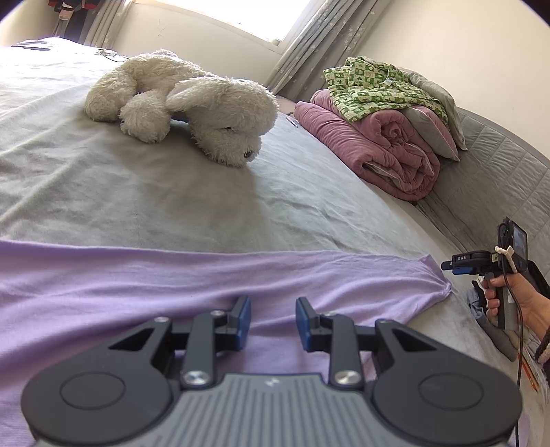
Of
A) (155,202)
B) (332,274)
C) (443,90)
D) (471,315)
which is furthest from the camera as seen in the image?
(443,90)

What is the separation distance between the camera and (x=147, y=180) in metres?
0.204

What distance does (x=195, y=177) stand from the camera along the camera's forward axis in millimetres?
253

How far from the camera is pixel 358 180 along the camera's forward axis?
0.740 meters

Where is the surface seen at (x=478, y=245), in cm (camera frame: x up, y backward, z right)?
(-1.3, -79.1, 83.3)

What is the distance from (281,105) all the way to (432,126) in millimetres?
1319

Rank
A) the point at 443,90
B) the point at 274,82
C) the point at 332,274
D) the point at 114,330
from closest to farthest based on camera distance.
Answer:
the point at 114,330, the point at 332,274, the point at 443,90, the point at 274,82

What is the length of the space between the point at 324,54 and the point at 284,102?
699 mm

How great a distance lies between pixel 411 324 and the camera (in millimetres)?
248

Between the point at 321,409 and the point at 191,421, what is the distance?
2.9 cm

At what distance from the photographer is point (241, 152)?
1.070ft

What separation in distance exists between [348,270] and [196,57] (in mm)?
2226

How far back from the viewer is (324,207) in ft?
1.254

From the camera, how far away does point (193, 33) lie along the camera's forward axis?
5.015 ft

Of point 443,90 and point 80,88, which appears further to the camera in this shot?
point 443,90

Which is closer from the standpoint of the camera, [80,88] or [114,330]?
[114,330]

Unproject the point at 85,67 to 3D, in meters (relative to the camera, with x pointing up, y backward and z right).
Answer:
(0.468, -0.426, -0.500)

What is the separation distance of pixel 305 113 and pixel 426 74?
3.453ft

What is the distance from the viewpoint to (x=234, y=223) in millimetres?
225

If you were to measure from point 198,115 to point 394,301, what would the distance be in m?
0.325

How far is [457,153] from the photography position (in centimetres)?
92.8

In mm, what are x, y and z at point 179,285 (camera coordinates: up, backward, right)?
(-25, -143, -54)

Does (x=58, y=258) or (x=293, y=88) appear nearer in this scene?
(x=58, y=258)
